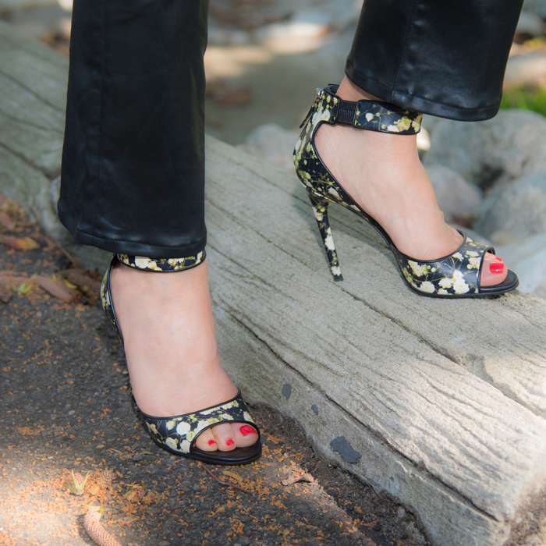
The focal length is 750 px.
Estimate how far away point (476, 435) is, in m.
0.54
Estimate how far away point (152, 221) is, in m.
0.55
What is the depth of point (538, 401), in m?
0.54
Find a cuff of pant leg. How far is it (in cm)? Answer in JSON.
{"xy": [420, 101], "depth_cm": 56.9}
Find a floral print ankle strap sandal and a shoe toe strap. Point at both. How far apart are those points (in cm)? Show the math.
Floral print ankle strap sandal: pixel (331, 191), depth ≈ 66.5 cm
Shoe toe strap: pixel (196, 424), depth ≈ 59.8 cm
Offset in the image plane ≈ 22.4 cm
Depth offset = 66.5 − 59.8 = 6.7 cm
Straight-line distance = √(offset in the image plane² + depth offset²) = √(22.4² + 6.7²) = 23.4 cm
